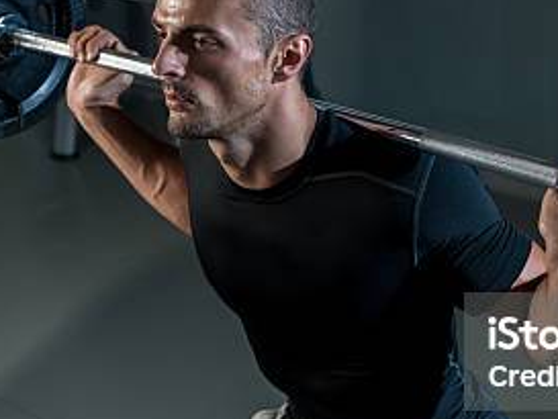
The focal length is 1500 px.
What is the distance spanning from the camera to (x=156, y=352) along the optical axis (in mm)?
3152

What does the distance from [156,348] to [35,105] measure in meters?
1.14

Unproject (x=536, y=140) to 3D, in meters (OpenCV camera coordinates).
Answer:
(0.64, -0.17, 3.67)

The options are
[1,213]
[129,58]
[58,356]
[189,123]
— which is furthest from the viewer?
[1,213]

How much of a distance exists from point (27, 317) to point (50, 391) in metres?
0.36

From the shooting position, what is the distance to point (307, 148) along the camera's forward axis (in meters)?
1.54

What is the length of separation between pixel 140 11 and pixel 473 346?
6.71ft

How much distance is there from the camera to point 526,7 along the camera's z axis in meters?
3.58

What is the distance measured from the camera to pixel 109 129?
74.3 inches

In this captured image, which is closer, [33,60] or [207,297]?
[33,60]

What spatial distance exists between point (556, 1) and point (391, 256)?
84.6 inches

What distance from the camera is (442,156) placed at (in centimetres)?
148

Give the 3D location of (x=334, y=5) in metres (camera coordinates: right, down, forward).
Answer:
(0.15, -0.55, 4.02)

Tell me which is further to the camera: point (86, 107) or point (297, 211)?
point (86, 107)

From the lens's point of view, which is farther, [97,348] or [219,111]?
[97,348]

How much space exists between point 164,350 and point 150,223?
2.36ft

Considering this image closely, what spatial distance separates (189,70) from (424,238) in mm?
286

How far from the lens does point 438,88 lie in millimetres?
3825

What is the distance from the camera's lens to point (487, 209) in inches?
59.8

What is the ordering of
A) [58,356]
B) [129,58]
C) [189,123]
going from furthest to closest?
[58,356] > [129,58] > [189,123]

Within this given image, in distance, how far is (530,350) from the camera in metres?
1.44

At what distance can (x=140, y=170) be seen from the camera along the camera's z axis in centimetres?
185

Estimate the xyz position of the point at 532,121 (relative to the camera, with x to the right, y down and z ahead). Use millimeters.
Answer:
(623, -216, 3658)
